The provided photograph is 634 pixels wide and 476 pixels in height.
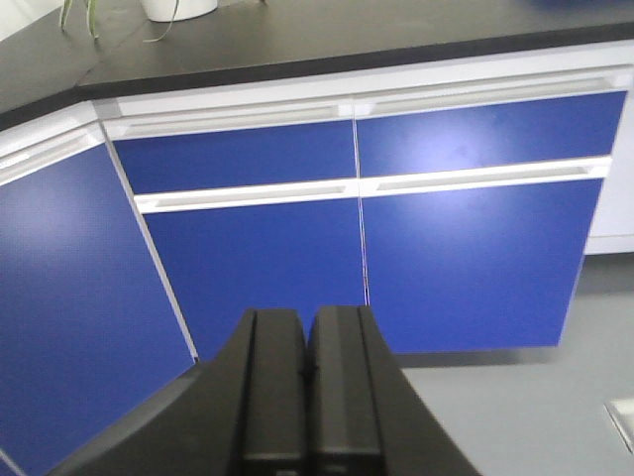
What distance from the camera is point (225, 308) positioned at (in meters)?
1.016

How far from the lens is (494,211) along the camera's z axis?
0.838 metres

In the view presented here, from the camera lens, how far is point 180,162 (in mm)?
809

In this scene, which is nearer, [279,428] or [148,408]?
[279,428]

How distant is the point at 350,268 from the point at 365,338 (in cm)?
83.3

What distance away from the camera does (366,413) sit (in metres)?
0.079

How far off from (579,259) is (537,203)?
0.168m

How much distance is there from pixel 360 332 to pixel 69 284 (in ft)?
2.746

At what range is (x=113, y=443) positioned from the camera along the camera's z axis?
3.584ft

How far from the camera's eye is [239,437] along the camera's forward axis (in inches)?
2.87

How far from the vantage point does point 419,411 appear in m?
0.079

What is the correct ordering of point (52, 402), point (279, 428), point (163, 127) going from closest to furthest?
point (279, 428) < point (163, 127) < point (52, 402)

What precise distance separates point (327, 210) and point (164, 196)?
0.934ft

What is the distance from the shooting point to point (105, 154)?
790mm

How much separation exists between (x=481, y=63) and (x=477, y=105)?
0.241ft

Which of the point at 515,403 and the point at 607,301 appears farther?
the point at 607,301

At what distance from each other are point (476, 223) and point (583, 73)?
0.286m

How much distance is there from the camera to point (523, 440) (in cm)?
98.1

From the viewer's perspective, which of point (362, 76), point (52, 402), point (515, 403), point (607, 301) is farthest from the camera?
point (607, 301)

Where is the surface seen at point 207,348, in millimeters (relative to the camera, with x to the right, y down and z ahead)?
(-222, 297, 1101)

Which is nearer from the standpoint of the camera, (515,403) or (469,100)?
(469,100)

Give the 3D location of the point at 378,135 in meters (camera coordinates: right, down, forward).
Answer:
(0.113, -0.126, 0.760)

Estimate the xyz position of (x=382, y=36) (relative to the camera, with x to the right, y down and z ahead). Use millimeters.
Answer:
(110, -259, 706)
